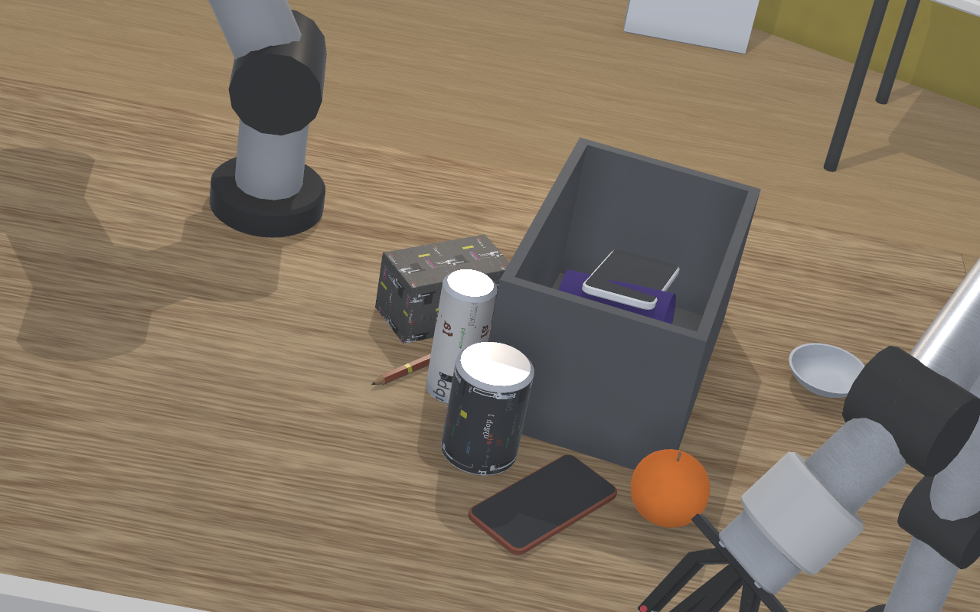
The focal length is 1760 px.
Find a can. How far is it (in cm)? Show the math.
Location: (487, 408)
Edge pixels: (473, 473), (499, 343)
Apparent span = √((499 − 473)² + (473 − 343)²) = 133 px
Physical span ≈ 12.6 cm
Depth = focal length × physical span ÷ apparent span = 1760 × 12.6 ÷ 133 = 166.7 cm
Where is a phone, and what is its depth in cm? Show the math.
Location: (631, 274)
Edge pixels: (595, 269), (667, 289)
Apparent span = √((667 − 595)² + (289 − 269)²) = 75 px
Physical span ≈ 7.6 cm
Depth = focal length × physical span ÷ apparent span = 1760 × 7.6 ÷ 75 = 178.3 cm
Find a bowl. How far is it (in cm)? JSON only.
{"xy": [824, 369], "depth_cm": 189.2}
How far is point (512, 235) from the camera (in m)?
2.021
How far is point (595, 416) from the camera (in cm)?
169.3
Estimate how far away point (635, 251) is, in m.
1.924
